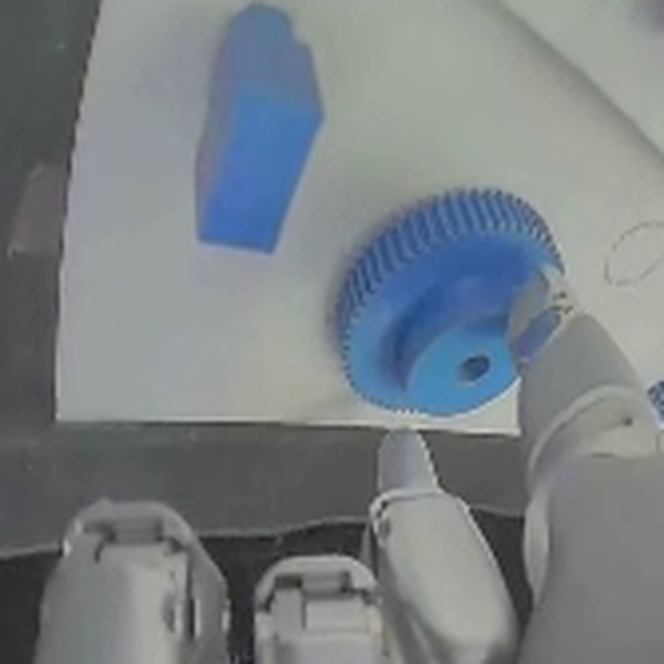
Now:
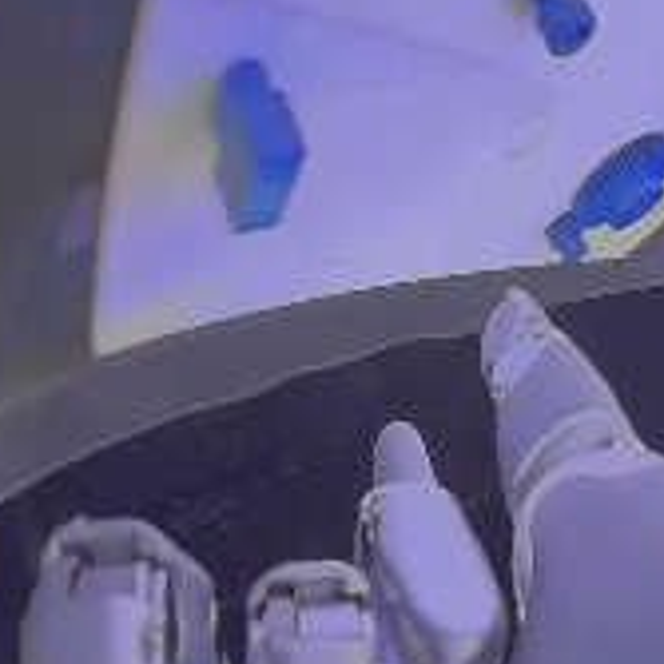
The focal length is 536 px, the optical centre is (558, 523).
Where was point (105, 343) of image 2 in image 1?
[70, 409]
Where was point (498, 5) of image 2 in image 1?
out of view
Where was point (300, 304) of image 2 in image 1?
[338, 429]
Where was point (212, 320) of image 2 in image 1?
[219, 417]
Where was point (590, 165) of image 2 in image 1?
out of view
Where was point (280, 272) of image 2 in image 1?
[309, 374]
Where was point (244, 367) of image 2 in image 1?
[267, 496]
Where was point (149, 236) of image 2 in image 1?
[122, 257]
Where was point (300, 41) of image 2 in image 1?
out of view
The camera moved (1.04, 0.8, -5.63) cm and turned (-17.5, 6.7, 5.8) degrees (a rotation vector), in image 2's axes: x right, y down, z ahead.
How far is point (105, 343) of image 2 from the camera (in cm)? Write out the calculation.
Same point in image 1: (70, 409)
Lens distortion: too large to triangulate
Depth ~ 13.1 cm
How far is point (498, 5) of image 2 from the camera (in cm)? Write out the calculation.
Same point in image 1: out of view, so can't triangulate
Depth ~ 10.8 cm
